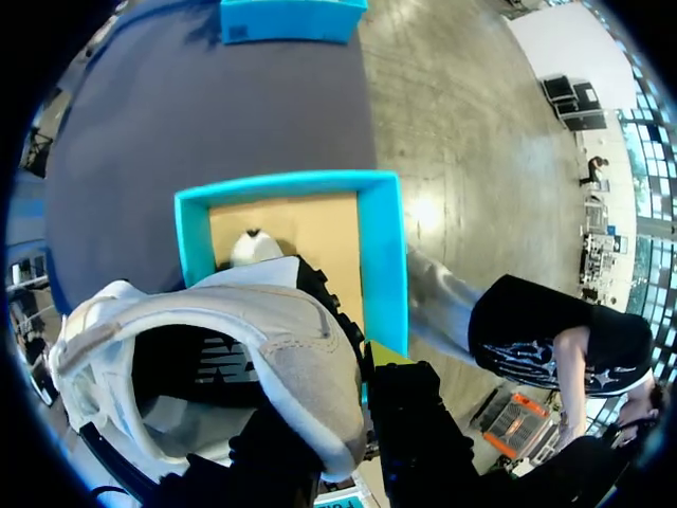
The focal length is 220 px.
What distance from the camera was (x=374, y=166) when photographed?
42.9 centimetres

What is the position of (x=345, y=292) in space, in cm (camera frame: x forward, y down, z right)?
(43.8, 6.4, -1.5)

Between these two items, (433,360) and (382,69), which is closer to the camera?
(382,69)

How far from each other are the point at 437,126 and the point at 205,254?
171.5 centimetres

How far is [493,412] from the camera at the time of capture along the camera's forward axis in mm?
2163

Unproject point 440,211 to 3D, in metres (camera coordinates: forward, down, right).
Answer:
(1.484, -0.352, 0.628)

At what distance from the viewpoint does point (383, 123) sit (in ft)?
4.055

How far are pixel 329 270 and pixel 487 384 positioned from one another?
307.0 centimetres

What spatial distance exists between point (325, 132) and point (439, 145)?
1.379 meters

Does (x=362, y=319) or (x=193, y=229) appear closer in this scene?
(x=193, y=229)

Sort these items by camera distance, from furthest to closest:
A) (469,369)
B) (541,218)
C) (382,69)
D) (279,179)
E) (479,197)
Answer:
(541,218) > (469,369) > (479,197) > (382,69) > (279,179)

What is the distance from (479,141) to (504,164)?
1.425 ft

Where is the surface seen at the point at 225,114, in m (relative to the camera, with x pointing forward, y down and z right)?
(0.307, -0.278, -0.243)

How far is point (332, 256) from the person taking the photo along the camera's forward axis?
1.372ft

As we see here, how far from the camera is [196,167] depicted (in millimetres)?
307

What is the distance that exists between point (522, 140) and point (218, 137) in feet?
10.071

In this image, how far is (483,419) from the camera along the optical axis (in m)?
2.226

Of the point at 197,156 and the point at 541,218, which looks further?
the point at 541,218

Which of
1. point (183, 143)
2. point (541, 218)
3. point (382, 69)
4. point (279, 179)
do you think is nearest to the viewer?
point (279, 179)

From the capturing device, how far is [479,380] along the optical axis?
2.125 m

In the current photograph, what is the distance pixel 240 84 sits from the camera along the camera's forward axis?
30.1cm

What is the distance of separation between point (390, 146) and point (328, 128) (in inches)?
41.29

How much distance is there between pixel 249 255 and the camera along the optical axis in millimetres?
305
